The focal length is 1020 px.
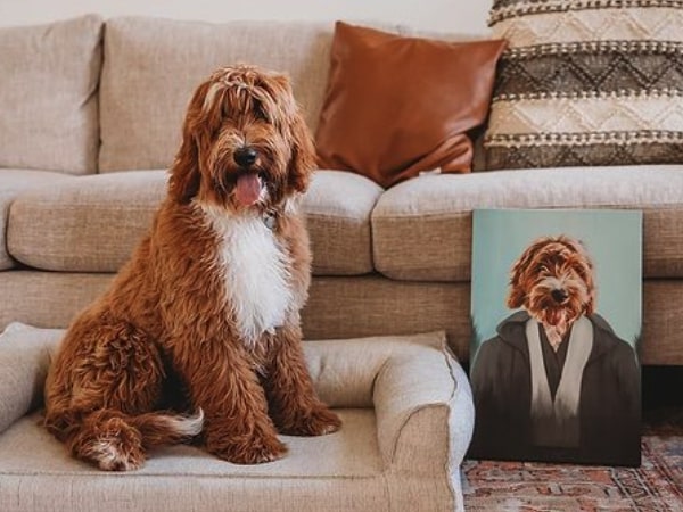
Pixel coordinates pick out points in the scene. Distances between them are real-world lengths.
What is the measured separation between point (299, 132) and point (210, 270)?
0.96 ft

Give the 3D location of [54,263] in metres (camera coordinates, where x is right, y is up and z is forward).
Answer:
(-0.67, -0.02, 2.39)

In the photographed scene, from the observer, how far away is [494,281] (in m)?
2.20

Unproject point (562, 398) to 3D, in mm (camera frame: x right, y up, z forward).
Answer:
(466, -301, 2150)

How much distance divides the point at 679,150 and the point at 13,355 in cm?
167

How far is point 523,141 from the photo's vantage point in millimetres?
2680

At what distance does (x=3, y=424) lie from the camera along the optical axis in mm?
1950

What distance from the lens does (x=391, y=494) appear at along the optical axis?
1704 mm

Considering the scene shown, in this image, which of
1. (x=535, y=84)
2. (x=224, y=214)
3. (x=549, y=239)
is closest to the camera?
(x=224, y=214)

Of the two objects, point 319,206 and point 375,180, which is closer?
point 319,206

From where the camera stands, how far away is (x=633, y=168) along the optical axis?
2406 mm

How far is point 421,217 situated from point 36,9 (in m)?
1.85

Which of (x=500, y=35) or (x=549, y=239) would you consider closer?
(x=549, y=239)

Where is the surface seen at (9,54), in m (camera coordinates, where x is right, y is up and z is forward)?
(-1.01, 0.61, 3.10)

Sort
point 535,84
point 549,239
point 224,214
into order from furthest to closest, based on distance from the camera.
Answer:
point 535,84 → point 549,239 → point 224,214

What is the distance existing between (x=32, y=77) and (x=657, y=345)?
1.97m

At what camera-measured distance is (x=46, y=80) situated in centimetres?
308

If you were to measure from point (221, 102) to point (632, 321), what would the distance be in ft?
3.29

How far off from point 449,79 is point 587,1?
1.38 feet

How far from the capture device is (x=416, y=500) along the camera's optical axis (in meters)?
1.70

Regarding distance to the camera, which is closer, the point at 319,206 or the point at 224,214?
the point at 224,214

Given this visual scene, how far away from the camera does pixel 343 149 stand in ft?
9.11

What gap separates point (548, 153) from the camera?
2.66 m
